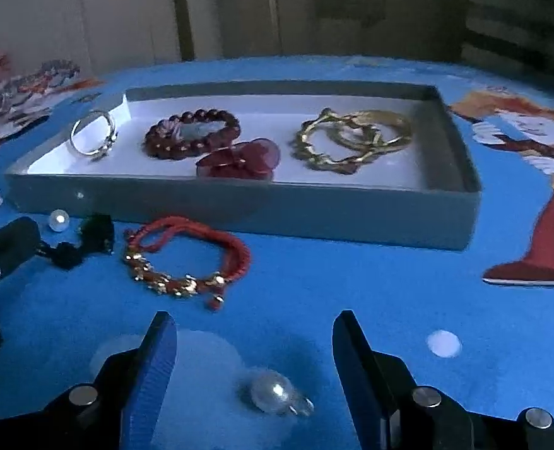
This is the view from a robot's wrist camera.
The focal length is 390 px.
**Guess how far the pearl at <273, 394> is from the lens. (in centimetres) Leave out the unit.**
11.7

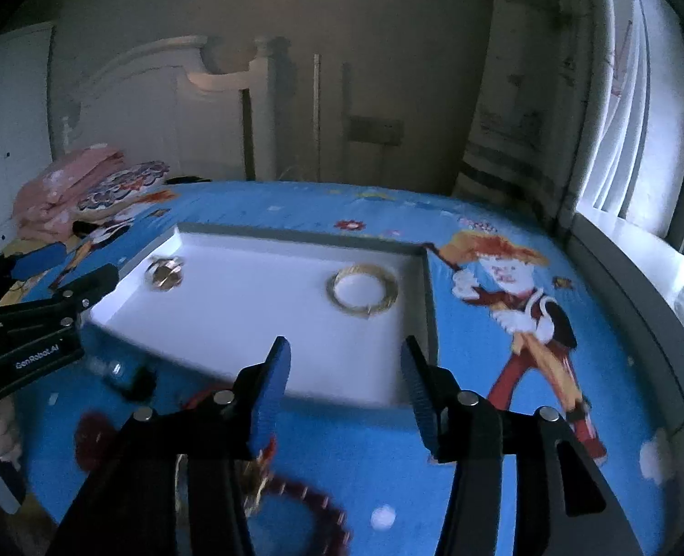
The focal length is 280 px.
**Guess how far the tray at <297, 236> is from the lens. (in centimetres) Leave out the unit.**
28.5

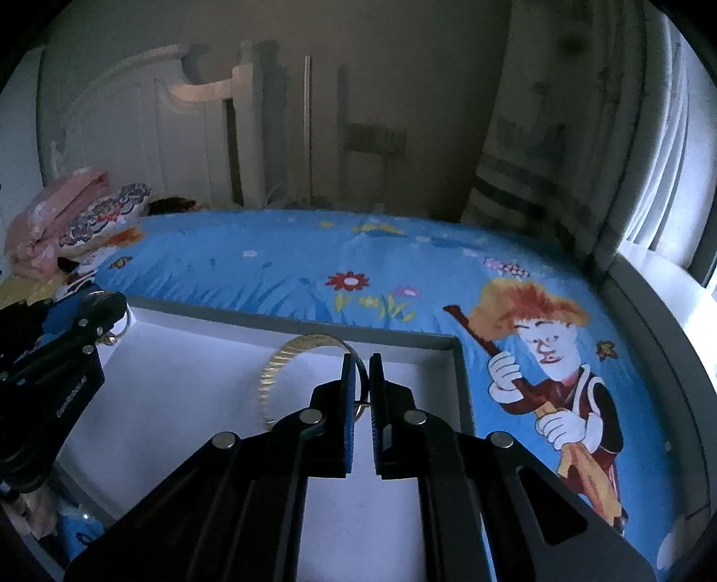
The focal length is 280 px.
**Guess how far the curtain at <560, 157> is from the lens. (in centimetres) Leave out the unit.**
39.2

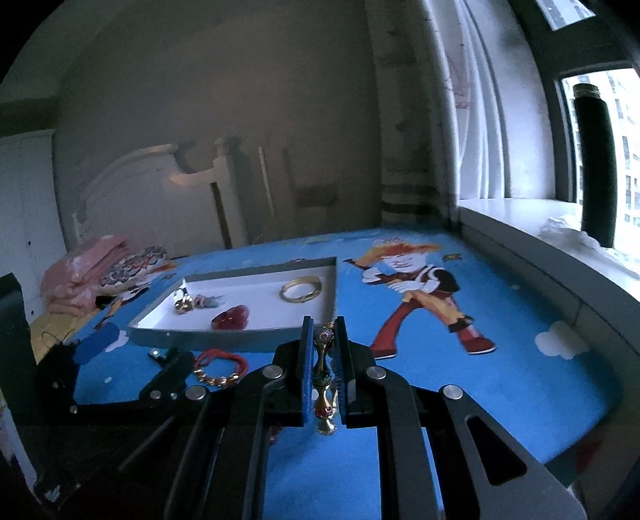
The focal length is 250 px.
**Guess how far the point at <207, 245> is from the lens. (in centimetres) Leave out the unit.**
114.8

